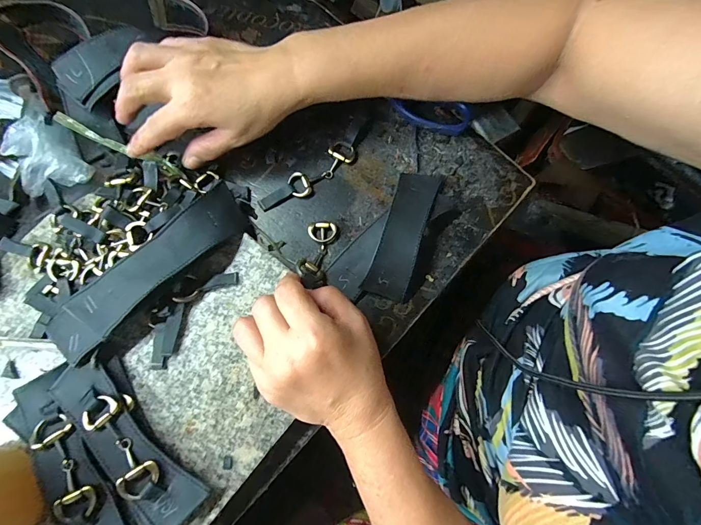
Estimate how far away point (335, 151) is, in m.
0.317
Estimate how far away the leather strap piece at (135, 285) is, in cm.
27.2
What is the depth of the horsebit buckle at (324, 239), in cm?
30.4
